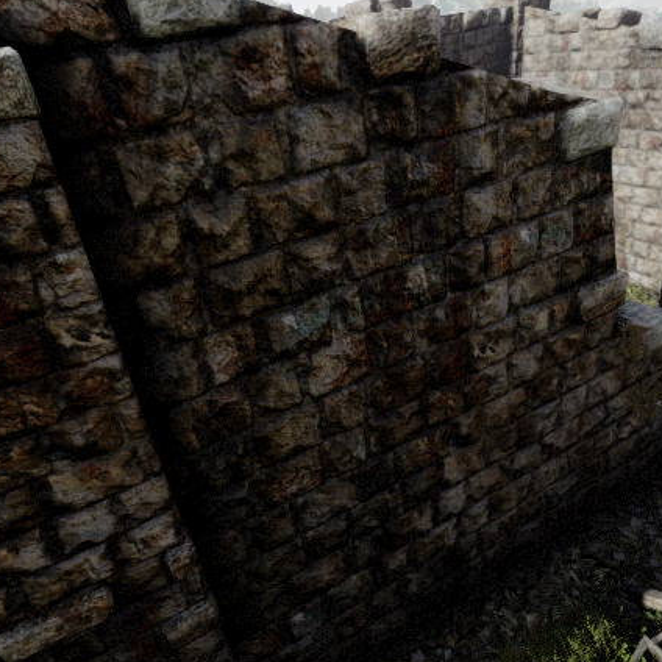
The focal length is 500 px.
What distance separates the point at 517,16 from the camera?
14.2 meters

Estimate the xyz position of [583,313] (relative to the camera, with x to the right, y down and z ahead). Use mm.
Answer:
(2736, -221, 5604)

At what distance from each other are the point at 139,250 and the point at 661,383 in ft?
23.6

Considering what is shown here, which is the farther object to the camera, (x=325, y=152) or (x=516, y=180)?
(x=516, y=180)

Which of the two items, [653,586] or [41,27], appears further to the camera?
[653,586]

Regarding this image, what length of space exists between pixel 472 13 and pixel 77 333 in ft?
49.9

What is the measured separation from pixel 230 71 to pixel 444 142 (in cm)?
181

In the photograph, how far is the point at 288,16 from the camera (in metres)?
2.96

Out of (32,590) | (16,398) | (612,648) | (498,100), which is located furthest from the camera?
(612,648)

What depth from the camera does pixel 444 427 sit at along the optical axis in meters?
5.32

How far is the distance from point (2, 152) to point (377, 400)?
11.4 ft

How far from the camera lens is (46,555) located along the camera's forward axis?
3.23m

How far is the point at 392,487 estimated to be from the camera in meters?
5.31

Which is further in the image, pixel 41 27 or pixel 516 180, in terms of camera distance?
pixel 516 180

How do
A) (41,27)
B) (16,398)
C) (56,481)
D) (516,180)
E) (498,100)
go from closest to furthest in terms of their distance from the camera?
(41,27) → (16,398) → (56,481) → (498,100) → (516,180)

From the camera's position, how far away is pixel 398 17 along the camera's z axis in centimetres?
324

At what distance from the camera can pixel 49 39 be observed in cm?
244

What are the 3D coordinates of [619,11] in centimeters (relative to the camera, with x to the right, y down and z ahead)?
(707, -789, 1208)

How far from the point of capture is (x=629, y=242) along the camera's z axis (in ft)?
46.2

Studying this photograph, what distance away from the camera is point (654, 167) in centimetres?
1274

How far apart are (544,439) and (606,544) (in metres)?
2.28

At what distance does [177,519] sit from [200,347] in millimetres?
1233

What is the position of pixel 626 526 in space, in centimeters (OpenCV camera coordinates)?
(417, 273, 756)
